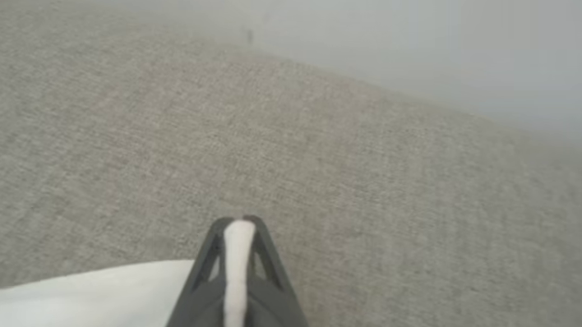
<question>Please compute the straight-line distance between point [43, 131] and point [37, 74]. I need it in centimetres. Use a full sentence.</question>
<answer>The actual distance between point [43, 131] and point [37, 74] is close to 3.1 cm.</answer>
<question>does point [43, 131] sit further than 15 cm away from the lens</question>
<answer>nope</answer>
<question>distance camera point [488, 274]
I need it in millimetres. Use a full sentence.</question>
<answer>The depth of point [488, 274] is 102 mm.</answer>
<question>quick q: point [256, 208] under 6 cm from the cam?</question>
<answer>nope</answer>
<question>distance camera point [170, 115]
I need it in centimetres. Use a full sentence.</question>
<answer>Looking through the camera, point [170, 115] is about 12.8 cm away.</answer>
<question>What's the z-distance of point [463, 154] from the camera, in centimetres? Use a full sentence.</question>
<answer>From the viewpoint of this photo, point [463, 154] is 13.7 cm away.</answer>
